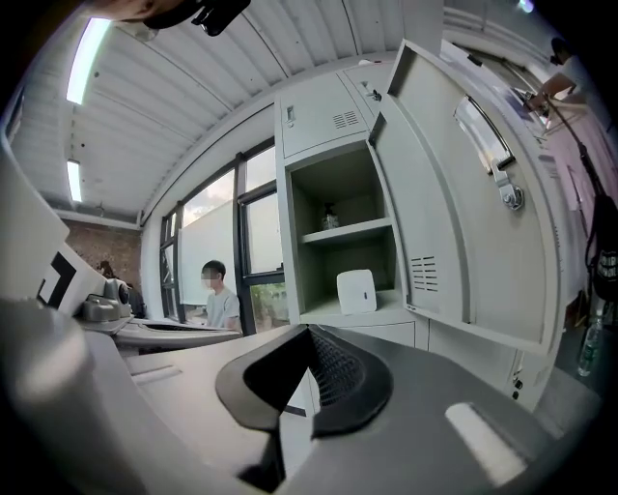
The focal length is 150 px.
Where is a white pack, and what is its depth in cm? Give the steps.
Location: (356, 289)
Edges: (338, 295), (375, 289)
Size in pixels = √((375 − 338)² + (295 − 289)²) = 37 px
Actual size ≈ 8.0 cm
Distance from the camera = focal length × actual size ÷ size in pixels = 150 × 8.0 ÷ 37 = 32.4 cm
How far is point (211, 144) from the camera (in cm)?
134.5
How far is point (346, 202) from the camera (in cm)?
69.1
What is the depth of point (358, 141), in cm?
31.7
